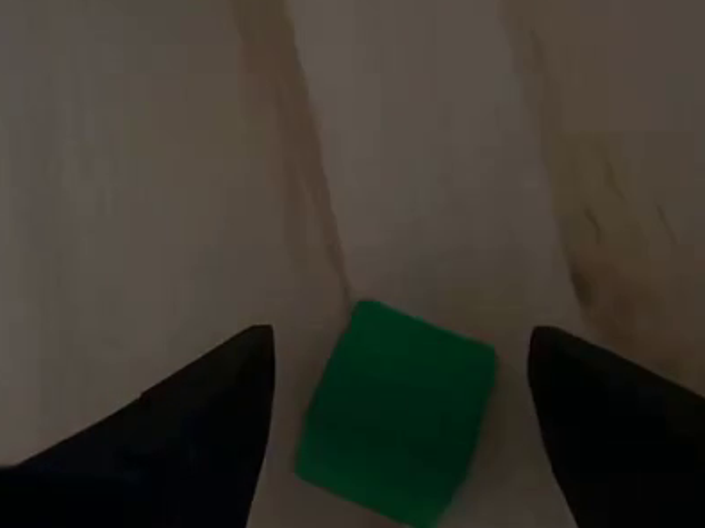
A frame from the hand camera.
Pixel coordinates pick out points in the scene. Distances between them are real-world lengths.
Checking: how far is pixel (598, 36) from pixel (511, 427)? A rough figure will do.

9 centimetres

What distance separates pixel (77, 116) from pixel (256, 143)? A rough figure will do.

4 centimetres

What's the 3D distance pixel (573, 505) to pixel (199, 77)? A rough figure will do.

12 centimetres

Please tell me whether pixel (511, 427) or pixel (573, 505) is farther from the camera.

pixel (511, 427)

